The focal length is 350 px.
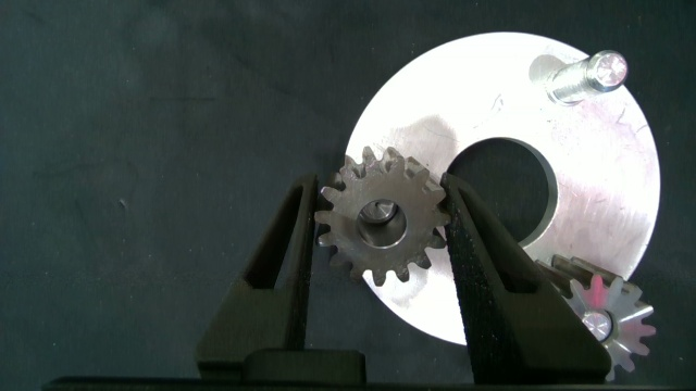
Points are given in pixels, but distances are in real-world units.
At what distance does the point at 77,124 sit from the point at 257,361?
0.516 ft

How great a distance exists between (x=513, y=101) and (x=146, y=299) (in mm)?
188

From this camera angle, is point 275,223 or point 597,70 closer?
point 275,223

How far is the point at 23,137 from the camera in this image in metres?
0.160

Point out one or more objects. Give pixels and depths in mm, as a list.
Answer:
- white carrier disc (436,120): 148 mm
- silvery planetary gear (383,230): 121 mm

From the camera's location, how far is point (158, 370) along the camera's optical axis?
16.9 cm

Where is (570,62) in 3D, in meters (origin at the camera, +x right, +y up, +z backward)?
(0.092, 0.055, -0.145)

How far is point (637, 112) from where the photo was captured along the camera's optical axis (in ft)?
0.479

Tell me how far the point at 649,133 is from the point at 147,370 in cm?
25.1

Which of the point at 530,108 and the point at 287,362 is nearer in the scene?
the point at 287,362

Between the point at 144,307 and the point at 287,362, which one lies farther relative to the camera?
the point at 144,307

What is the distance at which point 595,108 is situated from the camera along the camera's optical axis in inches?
5.76

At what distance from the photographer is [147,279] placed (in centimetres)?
16.5

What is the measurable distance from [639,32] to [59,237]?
0.277 meters

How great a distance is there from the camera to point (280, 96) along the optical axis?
0.512ft

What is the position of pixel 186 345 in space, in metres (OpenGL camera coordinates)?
(-0.077, -0.072, -0.168)

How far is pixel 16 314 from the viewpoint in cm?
16.8

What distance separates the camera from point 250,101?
6.16 inches
